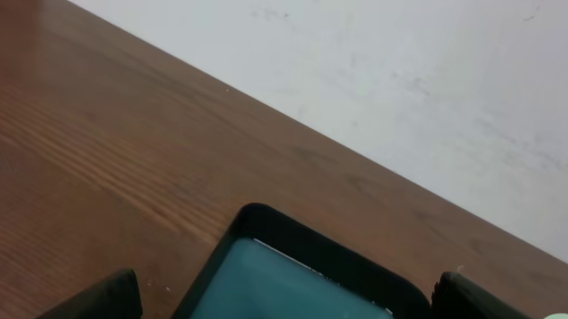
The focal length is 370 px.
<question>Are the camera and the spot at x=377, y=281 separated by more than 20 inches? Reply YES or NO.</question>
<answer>NO</answer>
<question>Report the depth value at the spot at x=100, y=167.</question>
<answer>32.2 centimetres.</answer>
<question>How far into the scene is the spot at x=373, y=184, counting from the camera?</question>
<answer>The depth is 54.7 centimetres.</answer>
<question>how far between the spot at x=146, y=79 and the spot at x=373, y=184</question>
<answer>Just about 35.0 centimetres.</answer>
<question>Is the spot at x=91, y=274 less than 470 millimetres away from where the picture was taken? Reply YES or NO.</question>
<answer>YES</answer>
